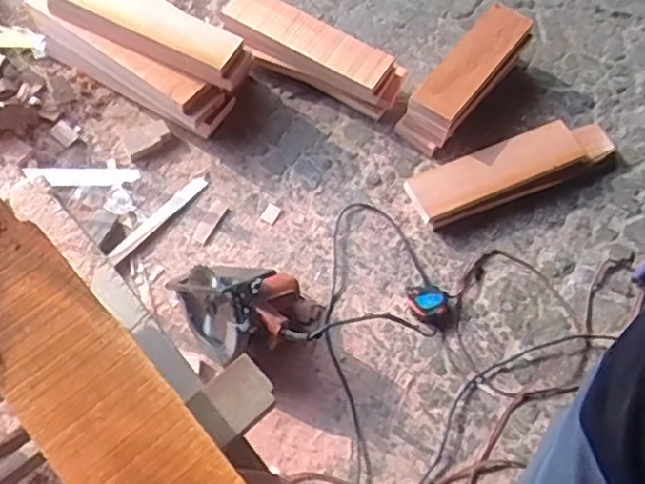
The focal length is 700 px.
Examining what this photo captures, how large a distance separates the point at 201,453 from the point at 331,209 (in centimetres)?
103.9

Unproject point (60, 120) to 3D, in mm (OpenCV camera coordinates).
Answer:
(-598, -277, 1572)

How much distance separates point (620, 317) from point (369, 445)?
630 millimetres

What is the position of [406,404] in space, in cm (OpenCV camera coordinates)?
(16.9, 32.9, 142.6)

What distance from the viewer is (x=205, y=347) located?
1.399 m

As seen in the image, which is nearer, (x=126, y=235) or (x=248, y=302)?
(x=248, y=302)

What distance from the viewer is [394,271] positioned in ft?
5.078

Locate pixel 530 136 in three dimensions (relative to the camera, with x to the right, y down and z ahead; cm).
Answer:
(49.2, -25.0, 166.3)

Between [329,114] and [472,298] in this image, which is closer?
[472,298]

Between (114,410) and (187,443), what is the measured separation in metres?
0.070

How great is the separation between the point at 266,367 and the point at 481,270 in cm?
53.2

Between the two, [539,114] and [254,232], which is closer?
[254,232]

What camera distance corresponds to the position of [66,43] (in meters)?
1.593

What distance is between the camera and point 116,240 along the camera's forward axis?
1.495 meters

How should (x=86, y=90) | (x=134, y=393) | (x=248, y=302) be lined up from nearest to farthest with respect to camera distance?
(x=134, y=393) → (x=248, y=302) → (x=86, y=90)

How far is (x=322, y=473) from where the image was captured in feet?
4.418

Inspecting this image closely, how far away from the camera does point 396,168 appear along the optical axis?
1664 millimetres

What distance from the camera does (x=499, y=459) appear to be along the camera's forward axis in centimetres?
139.6

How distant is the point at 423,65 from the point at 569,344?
0.784 meters

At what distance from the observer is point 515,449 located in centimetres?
140.5

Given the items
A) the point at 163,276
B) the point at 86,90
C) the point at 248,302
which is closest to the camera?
the point at 248,302

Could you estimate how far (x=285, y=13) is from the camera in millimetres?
1647
